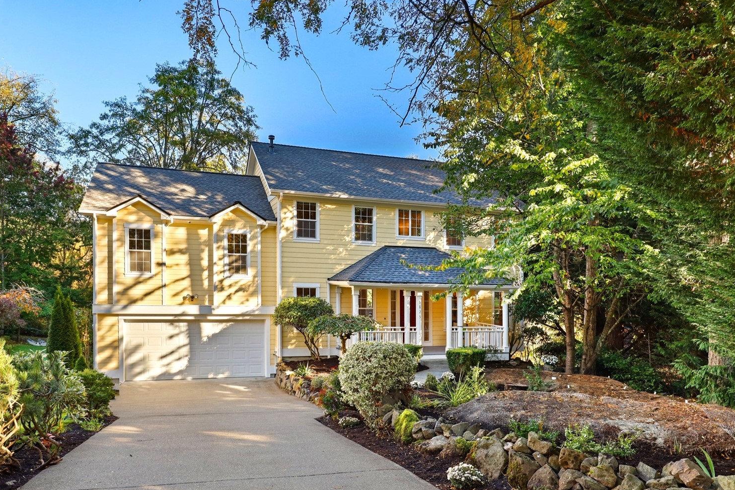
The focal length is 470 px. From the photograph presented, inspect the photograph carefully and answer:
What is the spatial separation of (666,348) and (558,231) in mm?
5752

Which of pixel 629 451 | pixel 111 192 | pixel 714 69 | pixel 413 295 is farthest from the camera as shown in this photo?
pixel 413 295

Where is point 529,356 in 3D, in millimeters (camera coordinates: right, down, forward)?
(5414, 3741, 15839)

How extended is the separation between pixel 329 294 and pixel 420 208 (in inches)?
178

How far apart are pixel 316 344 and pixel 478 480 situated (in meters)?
10.4

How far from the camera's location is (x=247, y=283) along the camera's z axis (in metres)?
14.5

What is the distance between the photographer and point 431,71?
5277 mm

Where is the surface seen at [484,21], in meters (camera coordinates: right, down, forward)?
(1.19, -2.28, 4.88)

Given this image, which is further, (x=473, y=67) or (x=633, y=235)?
(x=633, y=235)

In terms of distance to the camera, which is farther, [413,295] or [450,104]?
[413,295]

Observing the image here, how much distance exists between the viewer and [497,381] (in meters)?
9.55

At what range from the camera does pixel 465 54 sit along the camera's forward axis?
5128 millimetres

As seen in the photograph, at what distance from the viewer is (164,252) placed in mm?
13778

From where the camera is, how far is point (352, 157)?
61.9ft

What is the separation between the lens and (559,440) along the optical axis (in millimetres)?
5142

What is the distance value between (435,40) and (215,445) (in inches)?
221

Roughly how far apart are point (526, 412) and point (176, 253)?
1143cm

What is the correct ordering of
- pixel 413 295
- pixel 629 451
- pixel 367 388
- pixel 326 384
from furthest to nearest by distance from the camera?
pixel 413 295 > pixel 326 384 > pixel 367 388 > pixel 629 451

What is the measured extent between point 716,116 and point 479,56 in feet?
8.49

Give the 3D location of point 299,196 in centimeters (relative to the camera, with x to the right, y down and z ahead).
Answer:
(-223, -159, 1517)

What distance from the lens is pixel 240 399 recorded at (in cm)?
1047

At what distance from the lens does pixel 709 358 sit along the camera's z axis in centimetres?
806

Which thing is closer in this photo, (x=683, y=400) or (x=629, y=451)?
(x=629, y=451)
